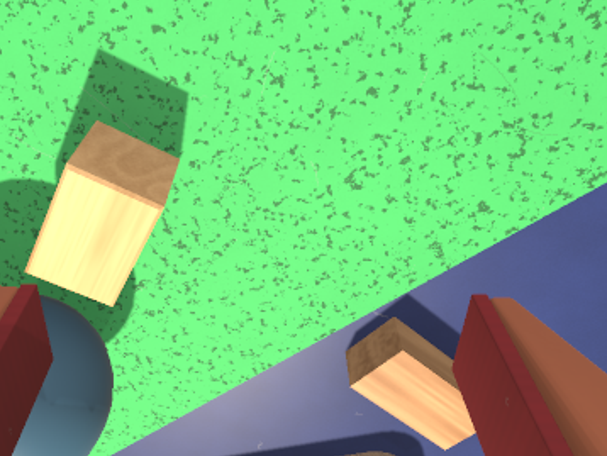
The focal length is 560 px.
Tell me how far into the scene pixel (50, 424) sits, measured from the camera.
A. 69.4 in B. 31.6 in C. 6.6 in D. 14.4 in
C
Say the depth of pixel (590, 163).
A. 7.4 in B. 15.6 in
A
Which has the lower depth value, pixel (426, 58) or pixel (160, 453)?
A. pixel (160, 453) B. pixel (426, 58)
B
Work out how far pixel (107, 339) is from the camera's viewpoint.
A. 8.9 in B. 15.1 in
A
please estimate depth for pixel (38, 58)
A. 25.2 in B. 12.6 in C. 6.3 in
C
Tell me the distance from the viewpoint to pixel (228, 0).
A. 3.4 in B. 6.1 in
B
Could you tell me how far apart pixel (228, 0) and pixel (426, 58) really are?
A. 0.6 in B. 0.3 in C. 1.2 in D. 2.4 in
D
